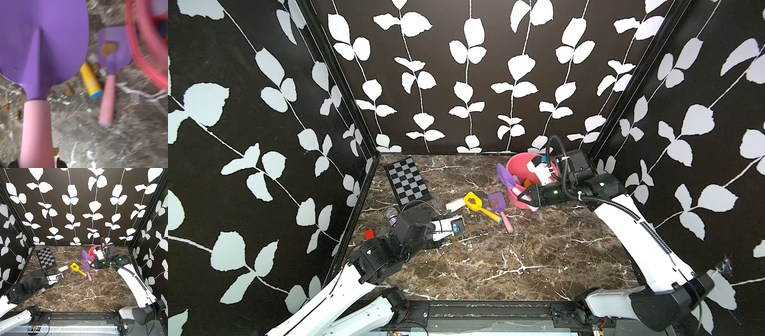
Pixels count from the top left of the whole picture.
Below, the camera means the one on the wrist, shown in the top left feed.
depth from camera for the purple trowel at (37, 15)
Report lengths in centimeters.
10.0

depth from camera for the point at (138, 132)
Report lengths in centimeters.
34.7

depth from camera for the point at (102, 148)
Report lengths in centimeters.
35.5

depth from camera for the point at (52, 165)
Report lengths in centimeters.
7.9

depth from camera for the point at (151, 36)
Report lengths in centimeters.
18.8

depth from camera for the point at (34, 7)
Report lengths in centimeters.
9.9

